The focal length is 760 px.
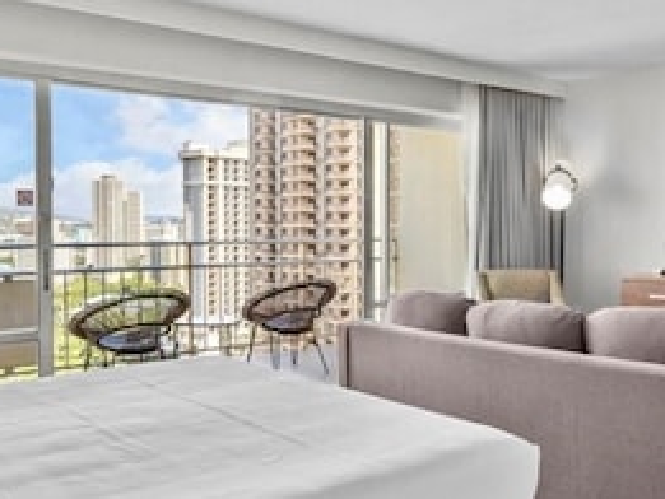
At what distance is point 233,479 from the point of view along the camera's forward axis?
171cm

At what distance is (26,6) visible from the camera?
3.94 metres

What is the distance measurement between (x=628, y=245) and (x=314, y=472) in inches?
188

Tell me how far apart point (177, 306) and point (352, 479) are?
2999 millimetres

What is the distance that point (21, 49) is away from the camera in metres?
3.93

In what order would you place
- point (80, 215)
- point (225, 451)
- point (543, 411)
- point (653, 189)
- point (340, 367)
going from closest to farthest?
point (225, 451) → point (543, 411) → point (340, 367) → point (80, 215) → point (653, 189)

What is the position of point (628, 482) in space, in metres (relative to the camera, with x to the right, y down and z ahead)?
(0.99, 0.78, 2.46)

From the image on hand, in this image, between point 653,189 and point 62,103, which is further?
point 653,189

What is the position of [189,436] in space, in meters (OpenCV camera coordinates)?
(-0.37, 0.50, 2.05)

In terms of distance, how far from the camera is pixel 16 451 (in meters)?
1.95

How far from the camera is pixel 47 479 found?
5.76 ft

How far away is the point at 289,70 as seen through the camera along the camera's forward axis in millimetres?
4877

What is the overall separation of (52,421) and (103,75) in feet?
8.30

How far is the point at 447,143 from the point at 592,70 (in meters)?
1.29

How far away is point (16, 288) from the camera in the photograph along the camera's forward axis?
4210 millimetres

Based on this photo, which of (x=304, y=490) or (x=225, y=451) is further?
(x=225, y=451)

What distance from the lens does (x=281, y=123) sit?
19.3 ft

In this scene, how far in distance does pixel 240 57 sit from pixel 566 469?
3114mm

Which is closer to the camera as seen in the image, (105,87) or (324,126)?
(105,87)

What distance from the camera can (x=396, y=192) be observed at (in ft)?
19.9

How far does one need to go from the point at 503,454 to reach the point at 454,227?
14.0 feet

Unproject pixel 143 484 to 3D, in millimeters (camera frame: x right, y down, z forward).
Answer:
(-408, 518, 1703)

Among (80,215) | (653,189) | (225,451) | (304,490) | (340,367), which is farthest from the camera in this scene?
(653,189)
